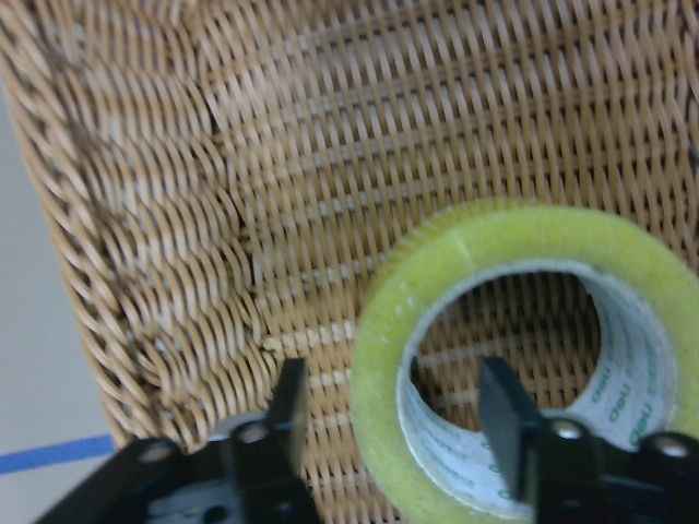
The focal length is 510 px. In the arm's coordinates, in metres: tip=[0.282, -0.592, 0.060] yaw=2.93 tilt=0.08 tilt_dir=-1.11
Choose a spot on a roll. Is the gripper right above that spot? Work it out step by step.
Roll: pixel (433, 466)
Where the gripper would land: (395, 384)
Gap right in the picture ≈ 0.013 m
Gap up in the picture ≈ -0.031 m
Picture right, in the arm's axes = (cos(yaw), sin(yaw)) = (cos(2.93), sin(2.93)) = (-0.978, 0.210)
Picture up, in the arm's axes = (-sin(yaw), cos(yaw)) = (-0.210, -0.978)
Move = gap right * picture right + gap up * picture up = 0.013 * (-0.978, 0.210) + (-0.031) * (-0.210, -0.978) = (-0.006, 0.033) m
New position = tip + move = (0.282, -0.592) + (-0.006, 0.033) = (0.276, -0.559) m
Distance to move = sqrt((-0.006)^2 + 0.033^2) = 0.034 m
Lined up (within 0.02 m)? 0.034 >= 0.02, so no
